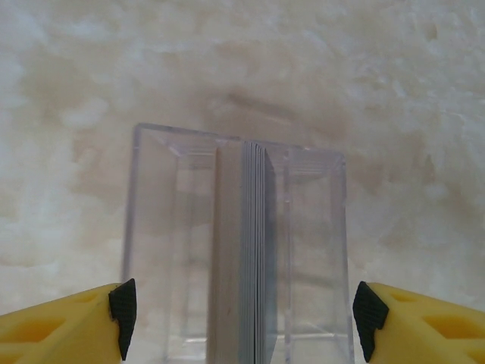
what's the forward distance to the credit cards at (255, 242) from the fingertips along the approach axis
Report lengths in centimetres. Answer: 7.8 centimetres.
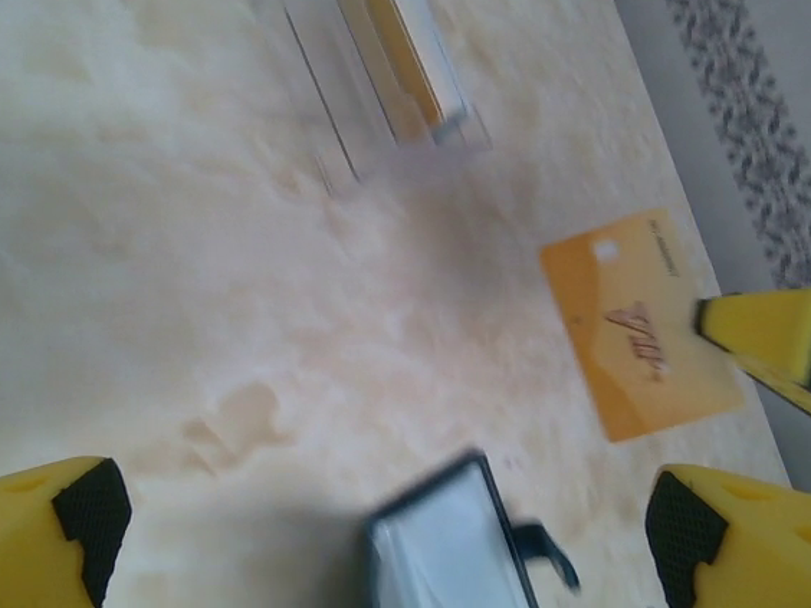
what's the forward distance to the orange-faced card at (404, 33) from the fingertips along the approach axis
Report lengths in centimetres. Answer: 19.0 centimetres.
